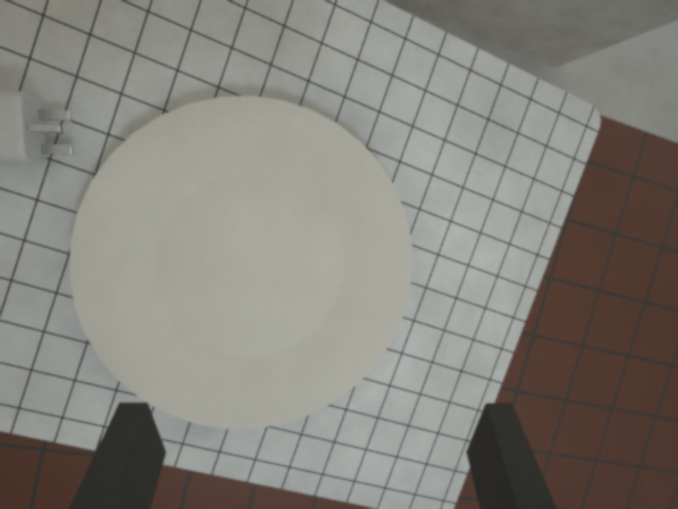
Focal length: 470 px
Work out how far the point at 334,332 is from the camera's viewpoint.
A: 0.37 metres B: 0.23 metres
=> A
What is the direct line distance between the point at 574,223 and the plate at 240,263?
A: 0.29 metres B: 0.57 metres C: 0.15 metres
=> A
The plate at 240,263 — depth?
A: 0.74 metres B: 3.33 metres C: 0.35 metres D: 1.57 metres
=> C
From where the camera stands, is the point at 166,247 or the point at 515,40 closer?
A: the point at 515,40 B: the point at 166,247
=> B
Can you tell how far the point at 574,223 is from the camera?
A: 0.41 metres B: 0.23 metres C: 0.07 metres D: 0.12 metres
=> A
